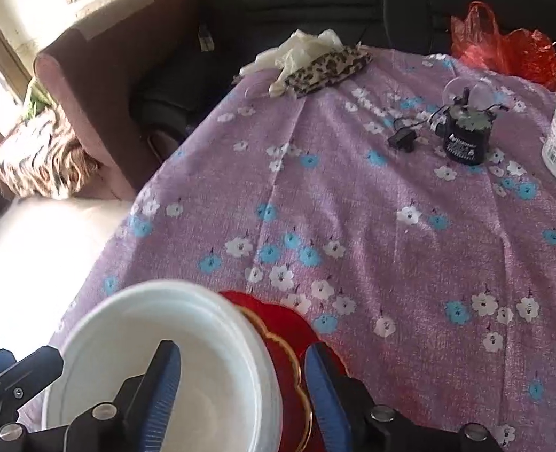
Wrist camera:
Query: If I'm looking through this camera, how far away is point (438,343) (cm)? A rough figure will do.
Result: It's roughly 24 cm from the lens.
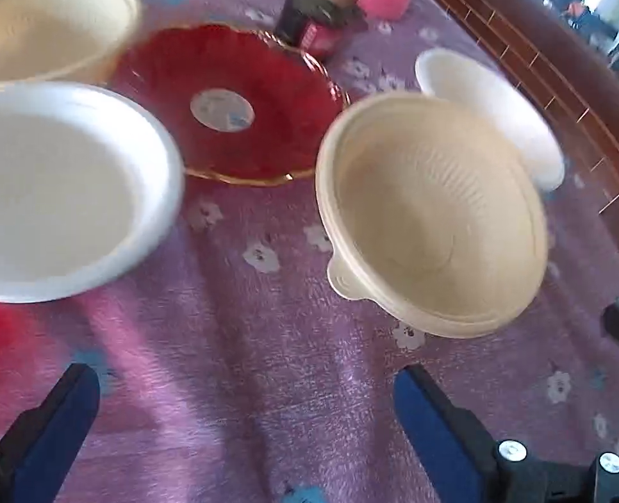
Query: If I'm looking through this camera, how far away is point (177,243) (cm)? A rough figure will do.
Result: It's roughly 19 cm from the lens.
